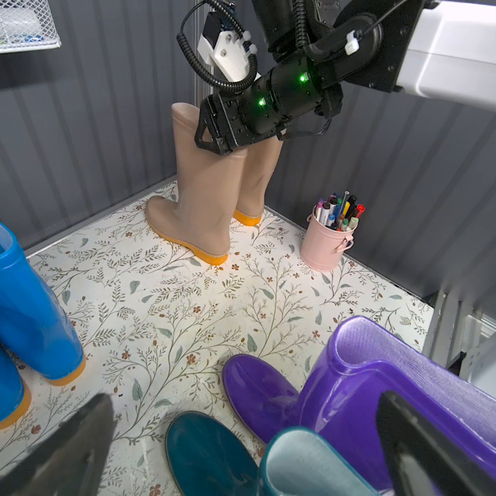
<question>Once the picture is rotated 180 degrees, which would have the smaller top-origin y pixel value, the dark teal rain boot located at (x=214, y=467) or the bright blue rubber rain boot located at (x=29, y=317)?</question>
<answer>the dark teal rain boot</answer>
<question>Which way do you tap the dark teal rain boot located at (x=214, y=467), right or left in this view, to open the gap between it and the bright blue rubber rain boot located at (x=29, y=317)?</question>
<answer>right</answer>
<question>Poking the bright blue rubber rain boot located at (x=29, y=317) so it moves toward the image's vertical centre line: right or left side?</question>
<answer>left</answer>
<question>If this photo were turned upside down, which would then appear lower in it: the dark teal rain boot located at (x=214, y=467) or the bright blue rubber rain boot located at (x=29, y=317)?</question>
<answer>the bright blue rubber rain boot</answer>
